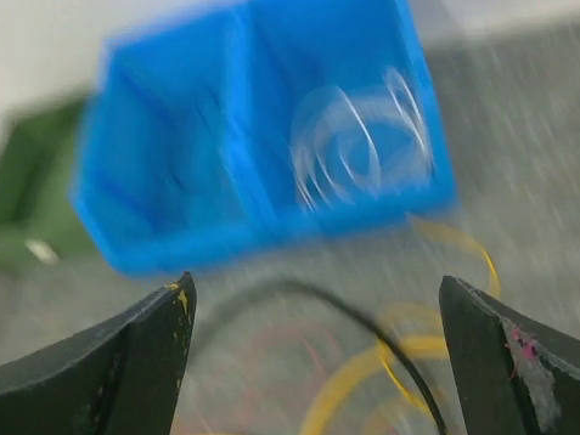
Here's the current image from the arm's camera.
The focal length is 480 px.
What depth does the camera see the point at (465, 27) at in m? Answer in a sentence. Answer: It's 0.486 meters away.
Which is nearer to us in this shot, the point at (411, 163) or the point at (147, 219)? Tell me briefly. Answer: The point at (411, 163), it seems.
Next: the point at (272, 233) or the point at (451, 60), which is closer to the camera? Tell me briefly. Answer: the point at (272, 233)
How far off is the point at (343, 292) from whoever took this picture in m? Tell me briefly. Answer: Approximately 0.392 meters.
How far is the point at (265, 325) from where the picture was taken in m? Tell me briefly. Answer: About 0.406 meters.
